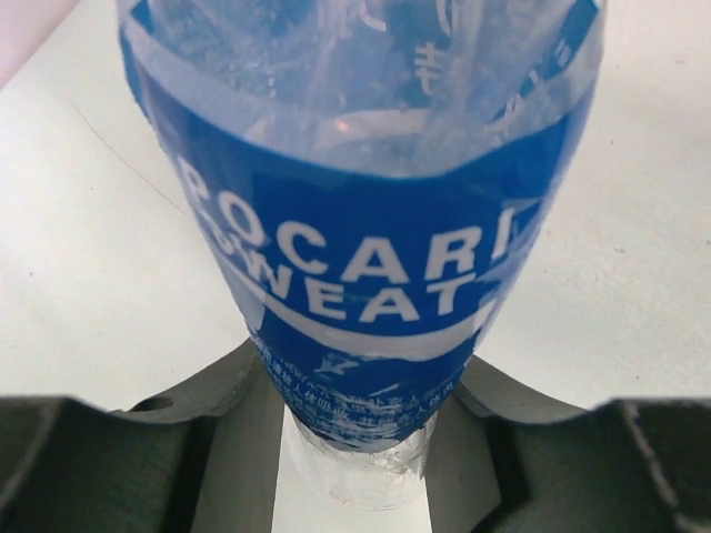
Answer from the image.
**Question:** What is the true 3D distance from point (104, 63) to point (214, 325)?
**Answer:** Around 11.5 inches.

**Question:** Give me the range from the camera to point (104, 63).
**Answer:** About 16.0 inches.

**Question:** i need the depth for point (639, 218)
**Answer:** Maybe 9.8 inches.

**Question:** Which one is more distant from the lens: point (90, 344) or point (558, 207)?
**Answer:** The farther one is point (90, 344).

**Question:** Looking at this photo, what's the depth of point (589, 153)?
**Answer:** It's about 10.4 inches away.

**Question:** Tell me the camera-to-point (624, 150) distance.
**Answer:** Roughly 10.2 inches.

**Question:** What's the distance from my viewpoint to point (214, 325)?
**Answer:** It's 12.1 inches away.

